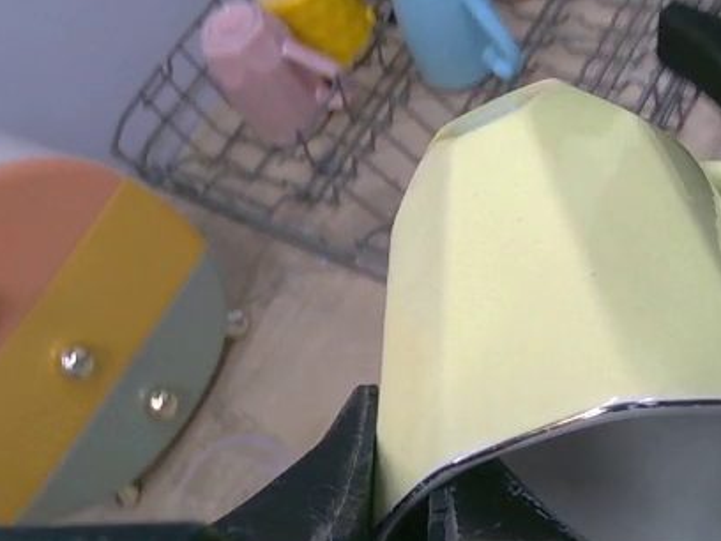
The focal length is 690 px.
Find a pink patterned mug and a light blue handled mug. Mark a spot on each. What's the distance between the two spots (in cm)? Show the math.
Pink patterned mug: pixel (276, 82), depth ≈ 58.0 cm
Light blue handled mug: pixel (456, 38), depth ≈ 55.0 cm
Difference across the image ≈ 15.5 cm
Depth difference = 58.0 - 55.0 = 3.0 cm
Straight-line distance = √(difference across the image² + depth difference²) = √(15.5² + 3.0²) = 15.8 cm
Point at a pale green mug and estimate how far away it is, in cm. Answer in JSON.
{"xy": [594, 333], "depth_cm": 9.2}
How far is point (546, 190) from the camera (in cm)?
12.0
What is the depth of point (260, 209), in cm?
62.2
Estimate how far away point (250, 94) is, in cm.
58.6
